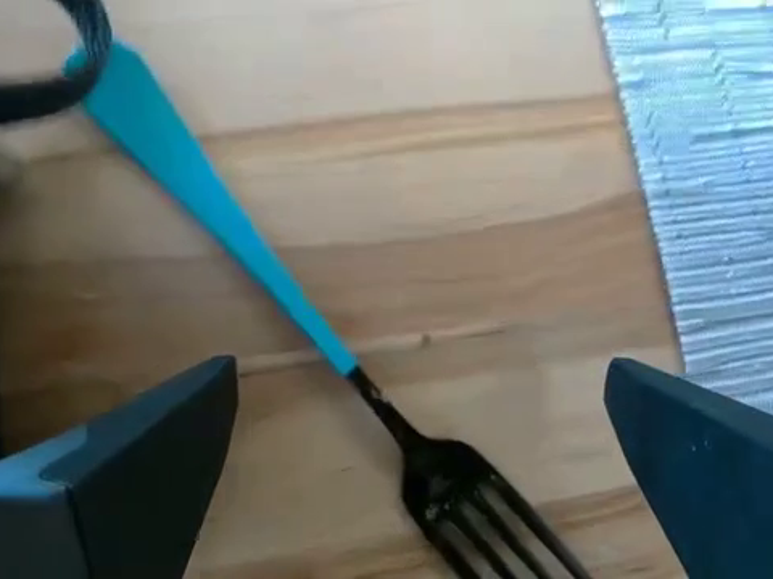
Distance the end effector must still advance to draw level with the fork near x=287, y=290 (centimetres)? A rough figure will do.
2 centimeters
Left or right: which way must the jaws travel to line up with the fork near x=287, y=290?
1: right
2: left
2
